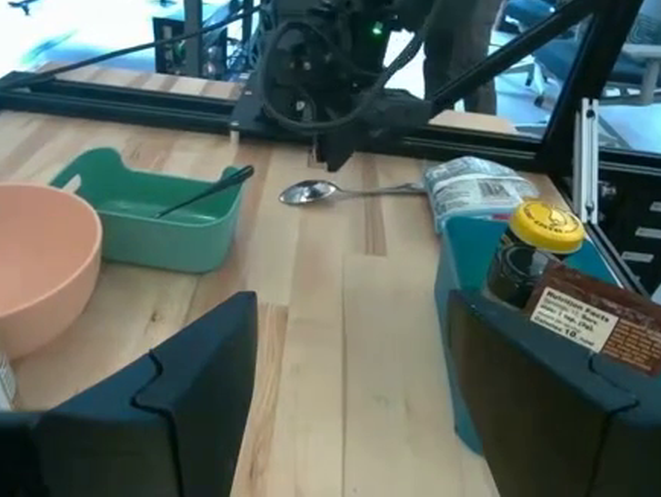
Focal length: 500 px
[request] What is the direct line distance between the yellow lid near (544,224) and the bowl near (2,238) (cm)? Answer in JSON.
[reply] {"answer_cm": 40.0}
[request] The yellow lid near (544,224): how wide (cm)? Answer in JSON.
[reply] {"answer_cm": 4.9}
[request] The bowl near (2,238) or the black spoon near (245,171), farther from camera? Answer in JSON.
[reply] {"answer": "black spoon"}
